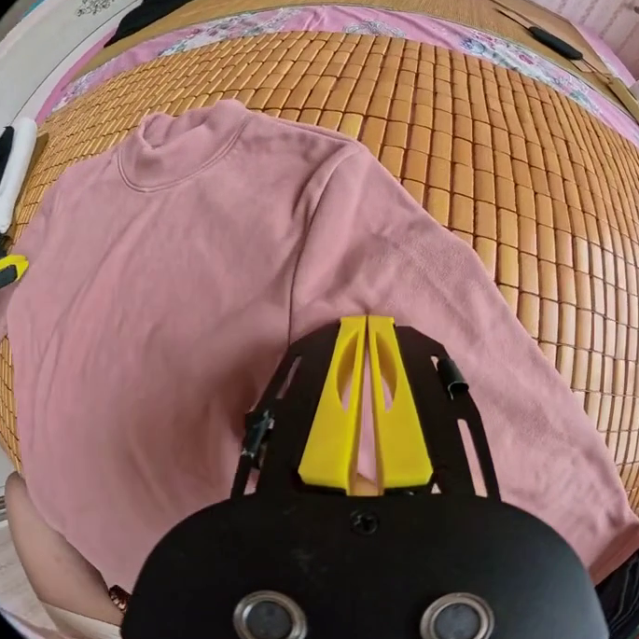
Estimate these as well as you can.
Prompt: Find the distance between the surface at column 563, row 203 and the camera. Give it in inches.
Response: 7.6

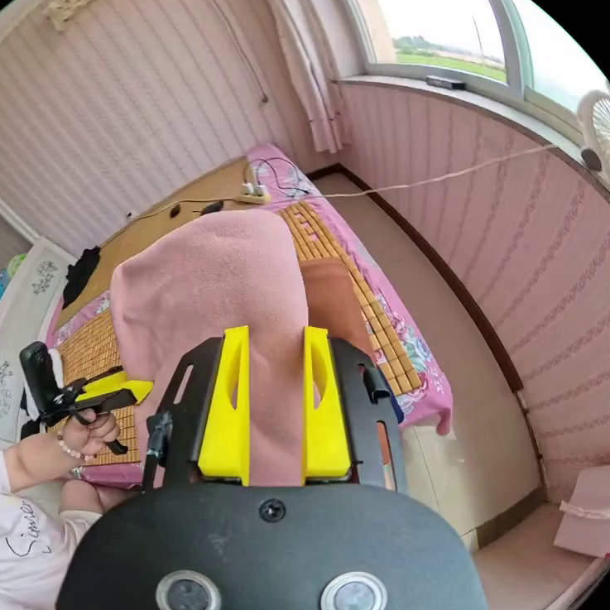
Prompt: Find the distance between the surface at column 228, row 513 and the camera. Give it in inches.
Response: 1.4

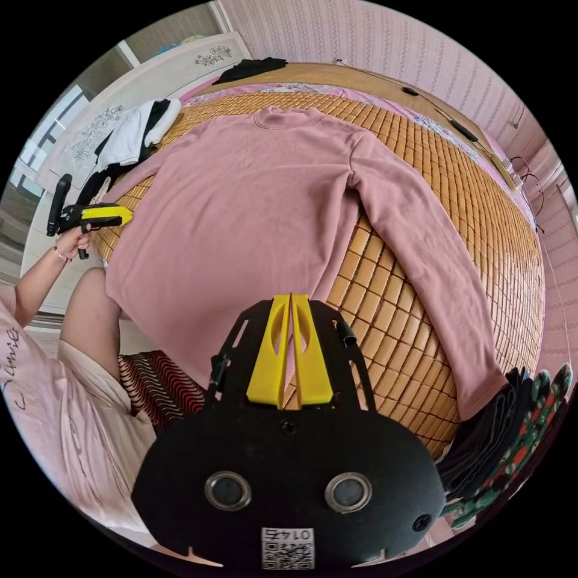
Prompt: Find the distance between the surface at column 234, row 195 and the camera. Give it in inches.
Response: 10.6

